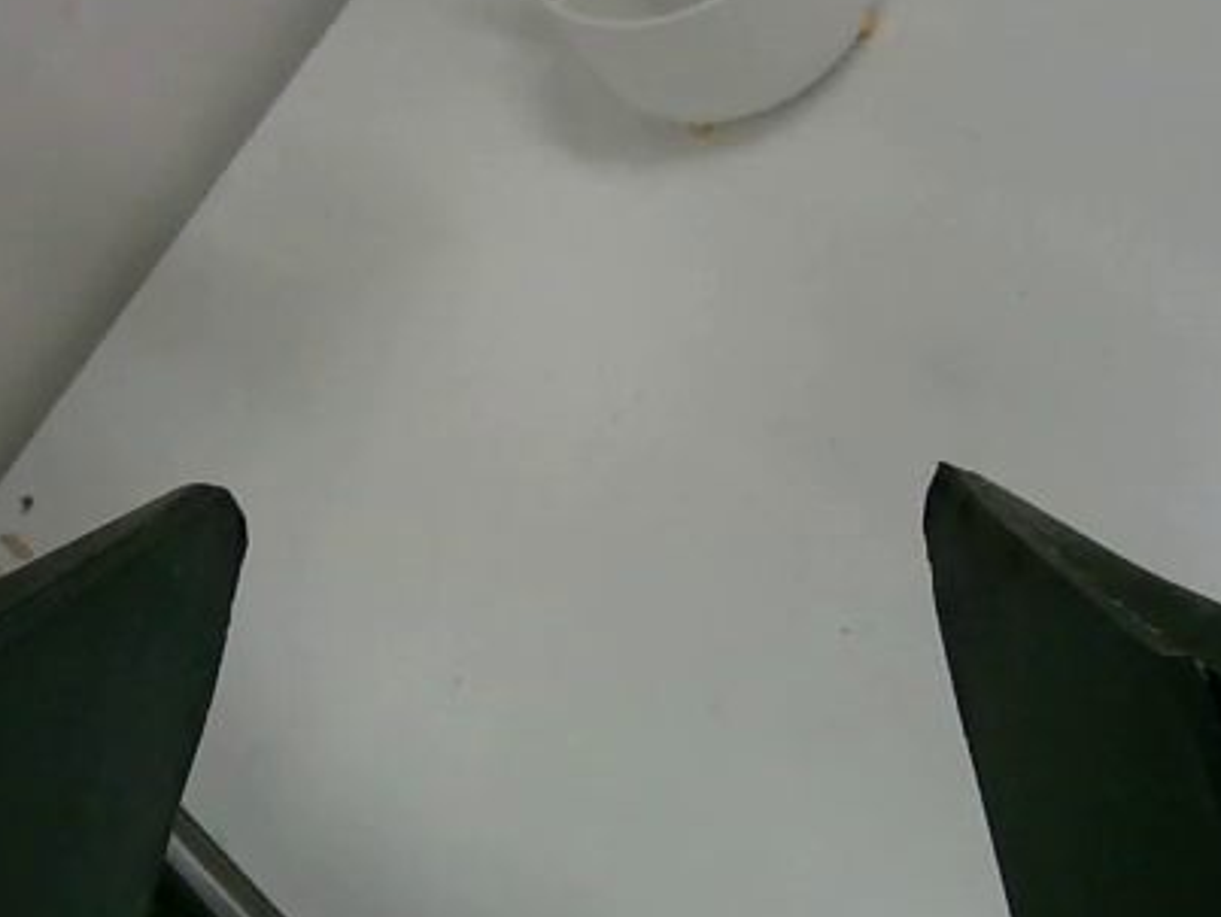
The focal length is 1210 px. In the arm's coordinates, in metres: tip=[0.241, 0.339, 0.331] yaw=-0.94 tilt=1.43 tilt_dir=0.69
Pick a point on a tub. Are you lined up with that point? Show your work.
Tub: pixel (739, 22)
Where the gripper would land if lowered vertically: (992, 853)
Error right in the picture ≈ -0.034 m
Error up in the picture ≈ 0.301 m
Picture right, in the arm's axes = (cos(yaw), sin(yaw)) = (cos(-0.94), sin(-0.94)) = (0.590, -0.808)
Picture up, in the arm's axes = (-sin(yaw), cos(yaw)) = (0.808, 0.590)
Move = error right × picture right + error up × picture up = -0.034 × (0.590, -0.808) + 0.301 × (0.808, 0.590) = (0.223, 0.205) m
Target = tip + move = (0.241, 0.339) + (0.223, 0.205) = (0.464, 0.544) m
Distance to move = √(0.223² + 0.205²) = 0.303 m
Lined up (within 0.02 m)? 0.303 ≥ 0.02, so no
